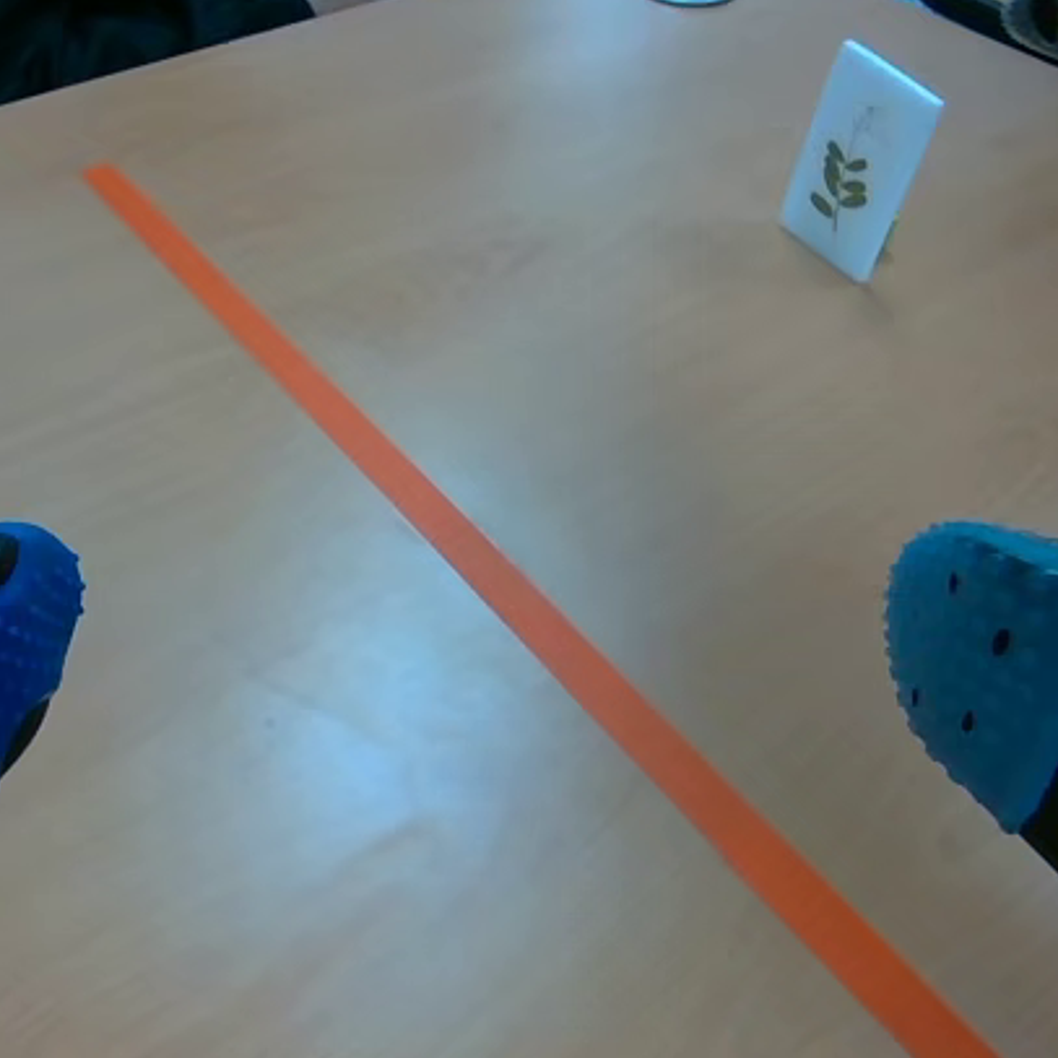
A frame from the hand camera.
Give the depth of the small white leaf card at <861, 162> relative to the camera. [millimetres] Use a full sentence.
Seen from the camera, the small white leaf card at <861, 162> lies at a depth of 476 millimetres.
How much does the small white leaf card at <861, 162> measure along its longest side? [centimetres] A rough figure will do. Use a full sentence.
Based on the photo, the length of the small white leaf card at <861, 162> is estimated at 9 centimetres.
